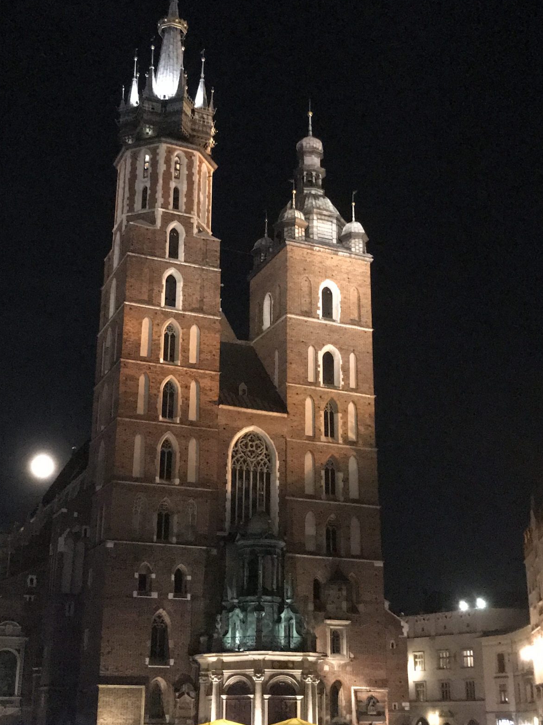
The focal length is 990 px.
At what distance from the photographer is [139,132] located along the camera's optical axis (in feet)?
198

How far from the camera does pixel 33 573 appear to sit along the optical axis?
6136cm

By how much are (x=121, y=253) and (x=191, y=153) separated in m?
8.09

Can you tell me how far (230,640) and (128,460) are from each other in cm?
1055

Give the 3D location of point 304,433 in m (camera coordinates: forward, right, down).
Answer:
(56.56, 1.85, 4.00)

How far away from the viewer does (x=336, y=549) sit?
5505 cm

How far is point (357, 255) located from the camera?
204 feet

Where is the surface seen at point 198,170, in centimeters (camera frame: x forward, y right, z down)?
(6032, -446, -1175)

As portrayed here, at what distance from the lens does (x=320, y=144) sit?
69.6m

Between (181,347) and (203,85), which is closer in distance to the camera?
(181,347)

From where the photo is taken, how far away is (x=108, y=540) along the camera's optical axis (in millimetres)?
50011

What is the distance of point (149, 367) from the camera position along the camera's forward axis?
5398 cm

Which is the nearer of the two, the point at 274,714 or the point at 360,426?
the point at 274,714

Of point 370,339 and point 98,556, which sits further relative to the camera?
point 370,339

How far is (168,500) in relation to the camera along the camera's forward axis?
52.1 m

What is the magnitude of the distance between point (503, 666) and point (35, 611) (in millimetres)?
37447

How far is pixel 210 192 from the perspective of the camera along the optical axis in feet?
199

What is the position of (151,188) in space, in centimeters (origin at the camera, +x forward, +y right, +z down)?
(5850, -709, -1033)

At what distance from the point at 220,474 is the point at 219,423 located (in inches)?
114

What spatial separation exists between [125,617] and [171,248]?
828 inches

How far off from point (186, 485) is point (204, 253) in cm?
1389
